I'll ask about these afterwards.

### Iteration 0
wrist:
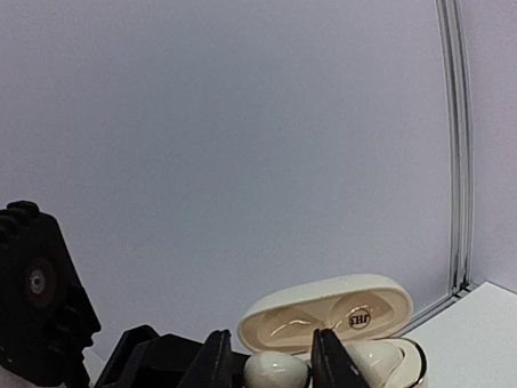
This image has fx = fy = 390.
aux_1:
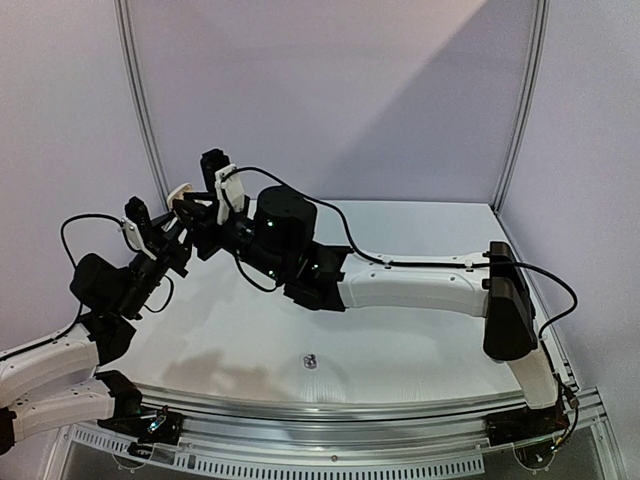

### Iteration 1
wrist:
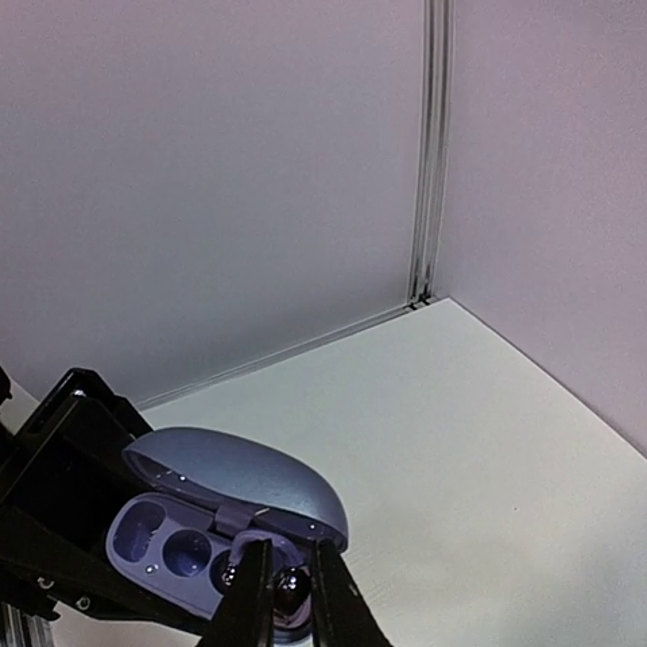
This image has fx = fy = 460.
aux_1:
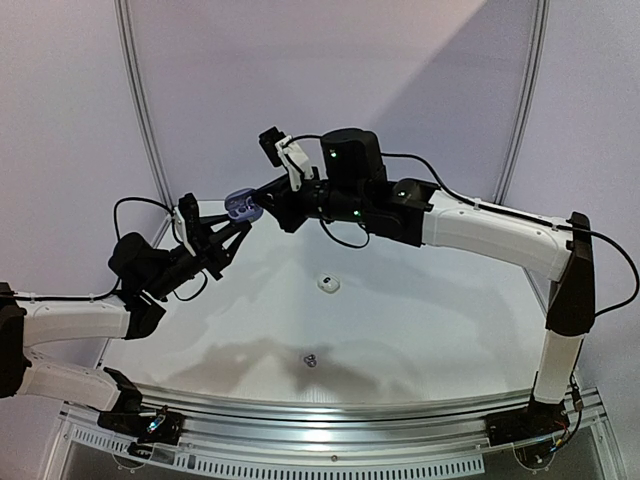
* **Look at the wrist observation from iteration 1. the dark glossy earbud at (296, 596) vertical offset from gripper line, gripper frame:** 1 centimetre down.
